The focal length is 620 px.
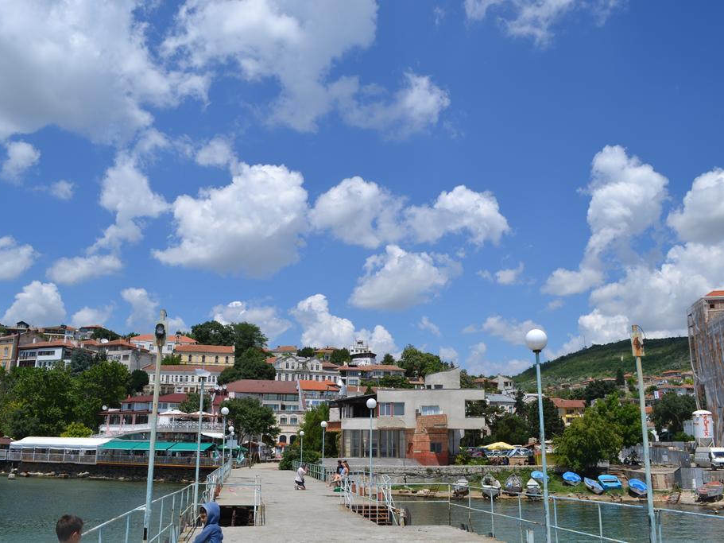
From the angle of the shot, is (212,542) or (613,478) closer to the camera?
(212,542)

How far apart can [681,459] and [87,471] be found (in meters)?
60.7

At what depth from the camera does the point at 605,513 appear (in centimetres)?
4175

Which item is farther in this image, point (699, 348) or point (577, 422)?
point (699, 348)

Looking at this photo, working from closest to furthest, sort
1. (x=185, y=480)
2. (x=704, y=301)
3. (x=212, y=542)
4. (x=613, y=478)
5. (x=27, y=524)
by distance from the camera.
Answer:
(x=212, y=542), (x=27, y=524), (x=613, y=478), (x=185, y=480), (x=704, y=301)

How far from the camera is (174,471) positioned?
6472 cm

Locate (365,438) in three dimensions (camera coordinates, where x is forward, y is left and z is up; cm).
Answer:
(5609, -29, -1510)

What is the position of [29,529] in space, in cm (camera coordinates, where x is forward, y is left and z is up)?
(3203, 1714, -1333)

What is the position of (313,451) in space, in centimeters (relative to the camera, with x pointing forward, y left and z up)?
(5688, 445, -1647)

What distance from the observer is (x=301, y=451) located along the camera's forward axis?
55.1m

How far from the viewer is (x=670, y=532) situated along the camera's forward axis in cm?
3297

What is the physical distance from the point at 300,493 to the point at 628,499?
31747mm

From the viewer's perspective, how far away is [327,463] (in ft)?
168

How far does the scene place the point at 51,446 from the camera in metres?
69.3

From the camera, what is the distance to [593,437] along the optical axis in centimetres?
5362

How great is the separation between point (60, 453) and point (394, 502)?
59.1 m

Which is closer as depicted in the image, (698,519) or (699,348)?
(698,519)

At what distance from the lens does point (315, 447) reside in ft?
191

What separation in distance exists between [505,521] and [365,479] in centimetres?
991

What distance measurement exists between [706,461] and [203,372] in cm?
5058

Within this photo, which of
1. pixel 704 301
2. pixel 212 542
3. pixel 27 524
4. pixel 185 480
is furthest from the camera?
pixel 704 301

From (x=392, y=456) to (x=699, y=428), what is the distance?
38.7 metres

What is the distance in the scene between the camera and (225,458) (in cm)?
6778
